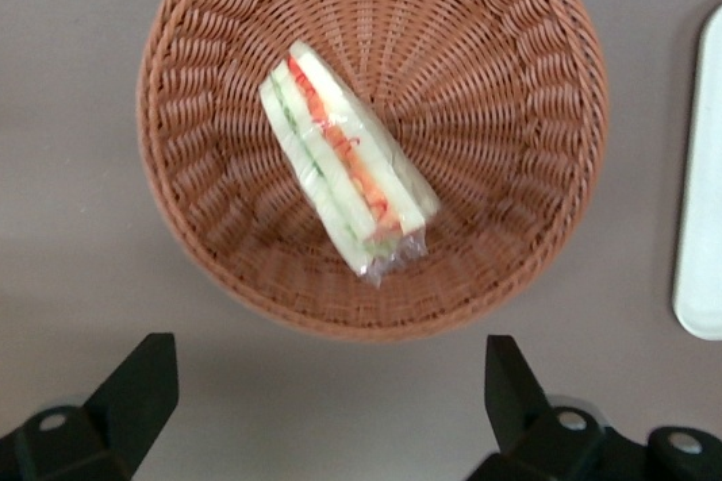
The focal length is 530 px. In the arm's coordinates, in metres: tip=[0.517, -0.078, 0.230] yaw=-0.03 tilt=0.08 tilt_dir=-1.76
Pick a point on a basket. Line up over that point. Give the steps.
Basket: at (210, 46)
Where the gripper would land: (352, 222)
Gap right in the image ~ -0.096 m
Gap up in the image ~ 0.089 m
Image right, in the arm's axes = (cos(yaw), sin(yaw)) = (cos(-0.03), sin(-0.03)) = (1.000, -0.030)
Image up, in the arm's axes = (-sin(yaw), cos(yaw)) = (0.030, 1.000)
Move = gap right * image right + gap up * image up = -0.096 * (1.000, -0.030) + 0.089 * (0.030, 1.000) = (-0.093, 0.092) m
Target = tip + move = (0.517, -0.078) + (-0.093, 0.092) = (0.424, 0.014) m
Length of the move = sqrt((-0.093)**2 + 0.092**2) = 0.131 m
Lined up already (within 0.02 m)? 0.131 >= 0.02, so no
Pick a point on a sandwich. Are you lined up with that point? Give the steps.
Sandwich: at (345, 169)
Where the gripper would land: (352, 222)
Gap right in the image ~ -0.005 m
Gap up in the image ~ 0.024 m
Image right, in the arm's axes = (cos(yaw), sin(yaw)) = (cos(-0.03), sin(-0.03)) = (1.000, -0.030)
Image up, in the arm's axes = (-sin(yaw), cos(yaw)) = (0.030, 1.000)
Move = gap right * image right + gap up * image up = -0.005 * (1.000, -0.030) + 0.024 * (0.030, 1.000) = (-0.004, 0.024) m
Target = tip + move = (0.517, -0.078) + (-0.004, 0.024) = (0.513, -0.054) m
Length of the move = sqrt((-0.004)**2 + 0.024**2) = 0.024 m
Lined up (within 0.02 m)? 0.024 >= 0.02, so no
